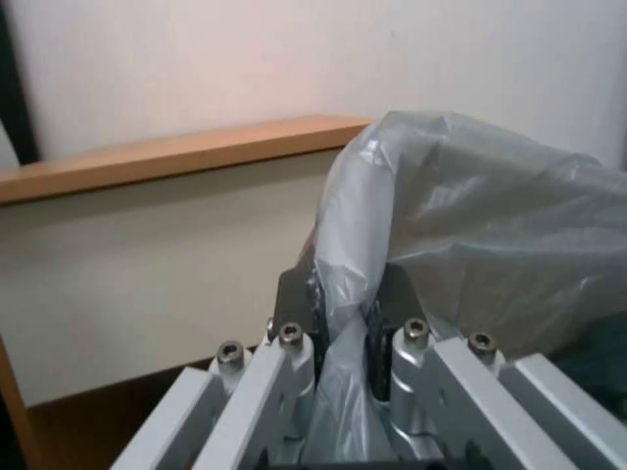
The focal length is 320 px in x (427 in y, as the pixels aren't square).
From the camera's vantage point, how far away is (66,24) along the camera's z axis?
50.7 centimetres

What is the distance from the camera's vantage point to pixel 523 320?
164mm

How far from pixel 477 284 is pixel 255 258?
0.22 metres

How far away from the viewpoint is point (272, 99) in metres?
0.60

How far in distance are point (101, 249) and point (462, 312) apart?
30.6 cm

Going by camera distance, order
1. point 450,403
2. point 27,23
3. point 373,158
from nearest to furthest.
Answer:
point 450,403 → point 373,158 → point 27,23

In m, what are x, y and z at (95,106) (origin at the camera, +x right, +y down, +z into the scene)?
(-0.376, -0.172, 0.537)

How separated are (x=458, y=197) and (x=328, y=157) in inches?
7.59

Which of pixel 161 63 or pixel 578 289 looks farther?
pixel 161 63

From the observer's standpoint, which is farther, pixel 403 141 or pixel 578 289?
pixel 578 289

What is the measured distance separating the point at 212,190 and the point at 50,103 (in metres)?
0.43

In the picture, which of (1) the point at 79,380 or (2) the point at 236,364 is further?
(1) the point at 79,380

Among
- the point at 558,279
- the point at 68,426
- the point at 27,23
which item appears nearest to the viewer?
the point at 558,279

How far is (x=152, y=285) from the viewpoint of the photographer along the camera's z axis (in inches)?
12.28

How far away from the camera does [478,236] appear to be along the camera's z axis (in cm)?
14.9

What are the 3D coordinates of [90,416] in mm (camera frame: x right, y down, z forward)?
(-292, 174, 407)

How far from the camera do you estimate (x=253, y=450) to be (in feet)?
0.23

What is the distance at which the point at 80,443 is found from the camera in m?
0.38

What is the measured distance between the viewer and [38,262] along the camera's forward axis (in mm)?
284

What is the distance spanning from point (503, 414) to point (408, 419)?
0.117ft

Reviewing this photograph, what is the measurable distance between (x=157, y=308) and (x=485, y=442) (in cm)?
31.8

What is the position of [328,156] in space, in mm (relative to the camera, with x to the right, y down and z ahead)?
(15, -63, 321)

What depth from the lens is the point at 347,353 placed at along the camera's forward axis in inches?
4.16
